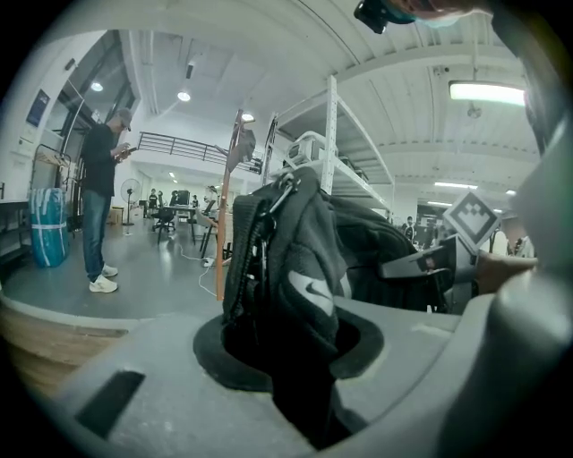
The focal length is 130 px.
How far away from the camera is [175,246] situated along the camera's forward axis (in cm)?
215.2

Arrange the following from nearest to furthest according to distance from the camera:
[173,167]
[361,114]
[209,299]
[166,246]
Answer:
[209,299] → [361,114] → [166,246] → [173,167]

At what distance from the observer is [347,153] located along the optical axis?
128.9 cm

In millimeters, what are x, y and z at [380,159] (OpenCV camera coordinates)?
(1012, -716, 1188)

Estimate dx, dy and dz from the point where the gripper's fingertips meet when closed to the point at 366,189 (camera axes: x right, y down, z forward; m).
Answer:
(0.600, -0.336, 0.808)

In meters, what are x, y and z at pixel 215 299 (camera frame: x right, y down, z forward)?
(-0.662, 0.682, 1.085)

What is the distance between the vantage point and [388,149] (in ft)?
7.558

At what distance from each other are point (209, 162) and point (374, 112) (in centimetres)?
632.0

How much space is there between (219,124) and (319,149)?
269.35 inches

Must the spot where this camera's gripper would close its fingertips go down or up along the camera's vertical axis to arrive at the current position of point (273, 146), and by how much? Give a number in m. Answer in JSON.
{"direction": "up", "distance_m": 0.669}

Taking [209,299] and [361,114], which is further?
[361,114]

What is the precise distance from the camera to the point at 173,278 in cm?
122.3

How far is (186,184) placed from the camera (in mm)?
4822

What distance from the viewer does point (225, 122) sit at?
5106 mm

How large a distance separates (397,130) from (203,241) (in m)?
4.080

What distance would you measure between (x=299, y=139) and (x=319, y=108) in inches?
10.47

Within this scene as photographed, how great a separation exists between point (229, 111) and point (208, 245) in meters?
5.579

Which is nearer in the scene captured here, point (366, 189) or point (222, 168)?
point (366, 189)

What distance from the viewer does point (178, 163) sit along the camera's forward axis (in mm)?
4499

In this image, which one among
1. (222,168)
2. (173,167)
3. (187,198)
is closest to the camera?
(187,198)

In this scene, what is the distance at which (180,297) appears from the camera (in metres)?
0.979

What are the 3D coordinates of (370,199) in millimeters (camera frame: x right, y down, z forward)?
(921, -291, 1333)

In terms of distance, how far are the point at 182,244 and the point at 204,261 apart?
1.039 m

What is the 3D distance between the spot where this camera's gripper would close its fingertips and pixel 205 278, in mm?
1682

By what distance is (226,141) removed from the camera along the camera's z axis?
5474 mm

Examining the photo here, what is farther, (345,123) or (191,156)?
(191,156)

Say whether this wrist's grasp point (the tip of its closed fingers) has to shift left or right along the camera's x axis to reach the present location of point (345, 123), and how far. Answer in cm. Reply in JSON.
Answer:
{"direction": "right", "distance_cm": 42.5}
